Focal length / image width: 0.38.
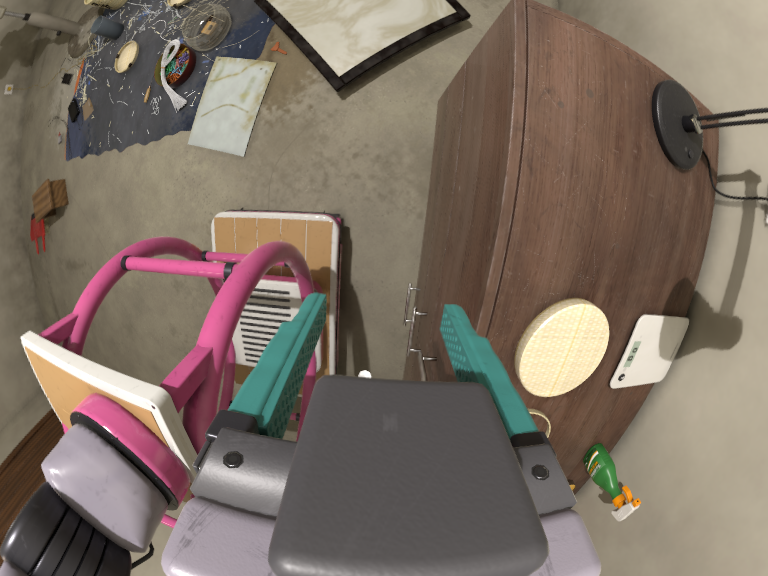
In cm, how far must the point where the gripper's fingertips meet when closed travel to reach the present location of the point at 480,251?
31.2

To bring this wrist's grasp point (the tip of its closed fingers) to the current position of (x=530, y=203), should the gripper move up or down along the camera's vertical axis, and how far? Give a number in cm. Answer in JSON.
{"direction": "up", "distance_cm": 12.8}

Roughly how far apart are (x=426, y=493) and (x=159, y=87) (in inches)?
66.47

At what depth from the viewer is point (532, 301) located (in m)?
0.402

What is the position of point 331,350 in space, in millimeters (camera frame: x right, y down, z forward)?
(-207, 246, 1125)

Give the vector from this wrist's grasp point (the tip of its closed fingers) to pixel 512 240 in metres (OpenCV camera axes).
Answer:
(0.175, -0.079, 0.202)

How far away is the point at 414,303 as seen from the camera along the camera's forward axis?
115.7 cm

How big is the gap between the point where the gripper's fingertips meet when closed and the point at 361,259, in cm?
103.3

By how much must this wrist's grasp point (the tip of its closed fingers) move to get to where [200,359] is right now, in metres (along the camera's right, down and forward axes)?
(-0.228, 0.075, 0.140)

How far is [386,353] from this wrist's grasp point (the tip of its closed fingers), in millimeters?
1216

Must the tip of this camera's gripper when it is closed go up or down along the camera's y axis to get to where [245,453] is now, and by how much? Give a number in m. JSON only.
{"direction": "down", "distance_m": 0.021}

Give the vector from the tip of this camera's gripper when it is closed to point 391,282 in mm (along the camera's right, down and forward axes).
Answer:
(31, -37, 1055)

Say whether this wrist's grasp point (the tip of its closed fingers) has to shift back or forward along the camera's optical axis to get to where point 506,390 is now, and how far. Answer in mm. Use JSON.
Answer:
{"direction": "back", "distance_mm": 74}

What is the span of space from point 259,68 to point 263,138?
31.8 cm

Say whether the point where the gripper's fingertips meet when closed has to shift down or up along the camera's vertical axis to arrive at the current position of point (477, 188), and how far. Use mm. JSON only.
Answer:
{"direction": "up", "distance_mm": 182}

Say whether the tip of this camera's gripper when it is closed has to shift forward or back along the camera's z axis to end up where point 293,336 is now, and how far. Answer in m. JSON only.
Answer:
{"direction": "back", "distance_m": 0.052}

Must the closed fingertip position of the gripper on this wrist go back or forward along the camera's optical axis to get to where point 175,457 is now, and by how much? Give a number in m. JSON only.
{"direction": "forward", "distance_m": 0.065}

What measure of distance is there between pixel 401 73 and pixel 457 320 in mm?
1139

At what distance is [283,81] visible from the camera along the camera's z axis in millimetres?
921

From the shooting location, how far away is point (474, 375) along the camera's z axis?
105mm
